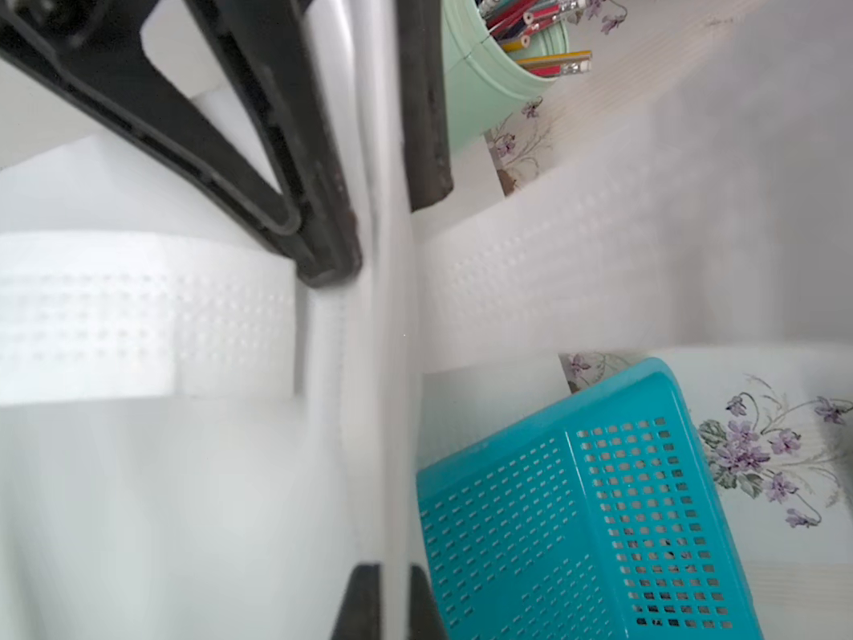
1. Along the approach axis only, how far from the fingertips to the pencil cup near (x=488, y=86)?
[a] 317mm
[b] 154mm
a
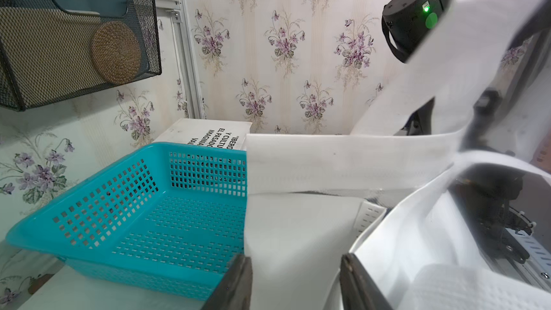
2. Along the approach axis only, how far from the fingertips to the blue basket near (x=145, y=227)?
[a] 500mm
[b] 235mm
b
